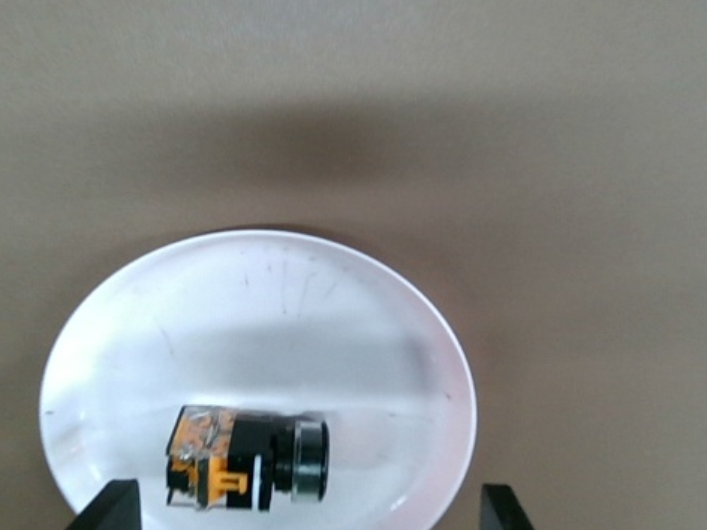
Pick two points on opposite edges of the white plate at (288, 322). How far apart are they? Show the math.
True size ≈ 18.4 cm
Edges: (39, 413), (475, 413)
Size in pixels = 475 − 39 = 436 px
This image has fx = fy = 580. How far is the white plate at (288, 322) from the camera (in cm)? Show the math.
Distance = focal length × true size ÷ size in pixels = 580 × 18.4 ÷ 436 = 24.5 cm
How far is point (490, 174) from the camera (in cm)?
23.6
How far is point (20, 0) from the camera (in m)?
0.202
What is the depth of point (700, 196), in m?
0.245
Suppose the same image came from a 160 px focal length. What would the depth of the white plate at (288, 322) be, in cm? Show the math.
Distance = focal length × true size ÷ size in pixels = 160 × 18.4 ÷ 436 = 6.8 cm
